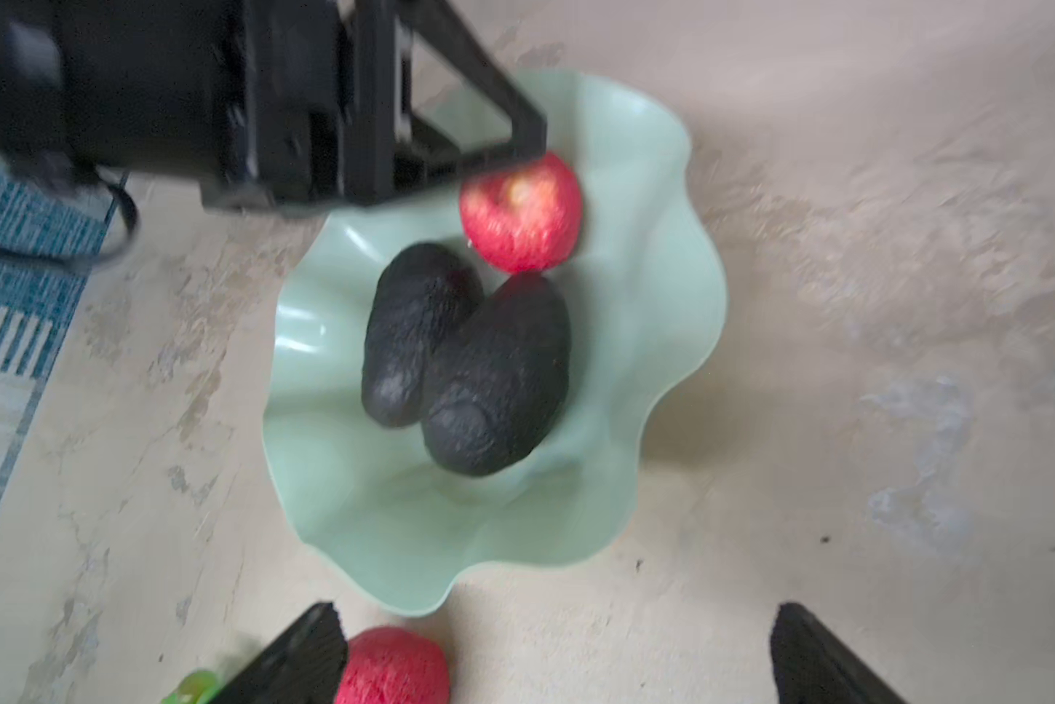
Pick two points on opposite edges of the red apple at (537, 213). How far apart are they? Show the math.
True size ~ 5.5 cm
Edges: (468, 239), (582, 198)
Size in the image = sqrt((582 - 468)**2 + (239 - 198)**2) = 121 px
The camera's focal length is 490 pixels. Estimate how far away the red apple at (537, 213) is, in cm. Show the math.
Depth = focal length * true size / size in the image = 490 * 5.5 / 121 = 22.3 cm
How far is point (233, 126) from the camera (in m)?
0.13
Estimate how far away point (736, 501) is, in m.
0.19
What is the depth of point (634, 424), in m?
0.16
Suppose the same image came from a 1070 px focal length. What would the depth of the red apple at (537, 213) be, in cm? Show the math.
Depth = focal length * true size / size in the image = 1070 * 5.5 / 121 = 48.6 cm
